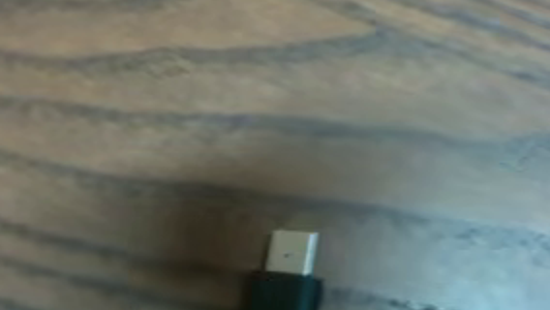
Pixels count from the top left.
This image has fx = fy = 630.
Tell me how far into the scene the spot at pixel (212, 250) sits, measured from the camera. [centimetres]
Around 10.6 centimetres

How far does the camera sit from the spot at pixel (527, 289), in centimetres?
Around 10.4 centimetres

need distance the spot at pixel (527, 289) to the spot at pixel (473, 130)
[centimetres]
Around 2.8 centimetres

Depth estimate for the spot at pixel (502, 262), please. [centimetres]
Around 10.5 centimetres

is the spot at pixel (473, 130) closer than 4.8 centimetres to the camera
No

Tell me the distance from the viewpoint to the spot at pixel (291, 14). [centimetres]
Around 11.8 centimetres

